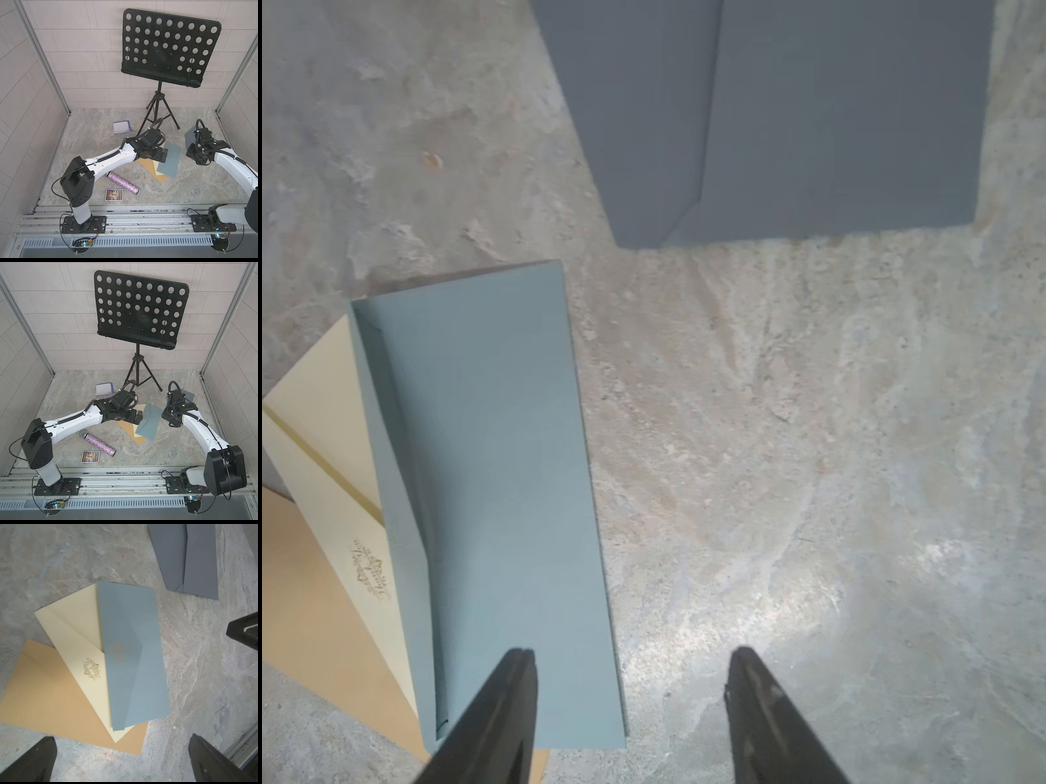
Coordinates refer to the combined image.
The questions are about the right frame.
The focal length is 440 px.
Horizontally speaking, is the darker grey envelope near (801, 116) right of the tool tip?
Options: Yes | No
Yes
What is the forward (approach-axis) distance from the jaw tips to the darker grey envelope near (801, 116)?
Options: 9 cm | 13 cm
13 cm
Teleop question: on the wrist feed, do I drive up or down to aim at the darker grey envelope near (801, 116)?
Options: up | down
up
